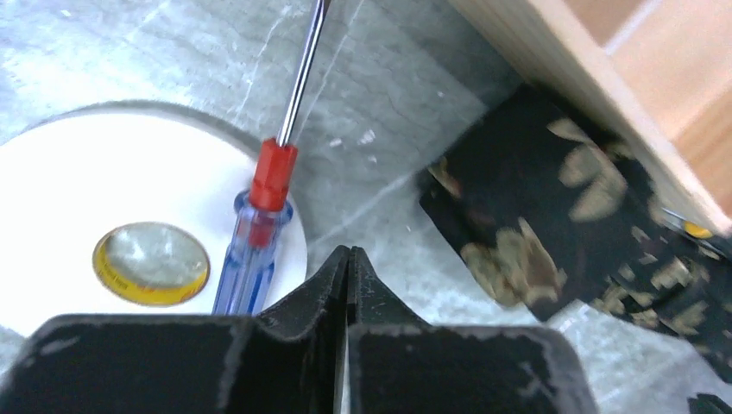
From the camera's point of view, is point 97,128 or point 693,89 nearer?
point 97,128

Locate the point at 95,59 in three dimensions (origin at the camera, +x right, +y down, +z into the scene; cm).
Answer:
(-8.5, -4.7, 11.6)

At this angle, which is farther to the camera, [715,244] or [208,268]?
[715,244]

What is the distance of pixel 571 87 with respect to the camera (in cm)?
12.2

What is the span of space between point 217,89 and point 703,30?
19.9cm

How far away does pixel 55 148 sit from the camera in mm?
118

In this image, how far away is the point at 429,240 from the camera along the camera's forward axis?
183 mm

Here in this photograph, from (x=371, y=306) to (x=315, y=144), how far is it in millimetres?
80

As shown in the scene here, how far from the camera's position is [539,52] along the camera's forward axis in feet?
0.372

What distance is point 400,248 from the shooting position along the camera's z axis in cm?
18.1

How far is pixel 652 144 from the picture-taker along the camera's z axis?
0.120 meters

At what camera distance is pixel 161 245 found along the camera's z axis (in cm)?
15.2

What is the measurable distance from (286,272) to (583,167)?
0.119 m

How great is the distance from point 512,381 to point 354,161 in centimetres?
12.9

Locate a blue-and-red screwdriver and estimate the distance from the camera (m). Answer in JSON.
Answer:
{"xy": [259, 233], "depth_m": 0.129}

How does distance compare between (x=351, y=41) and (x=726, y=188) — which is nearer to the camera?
(x=351, y=41)

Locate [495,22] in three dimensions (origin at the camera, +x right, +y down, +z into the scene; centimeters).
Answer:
(4.1, -5.9, 11.7)

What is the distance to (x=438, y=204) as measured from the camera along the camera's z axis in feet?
0.484
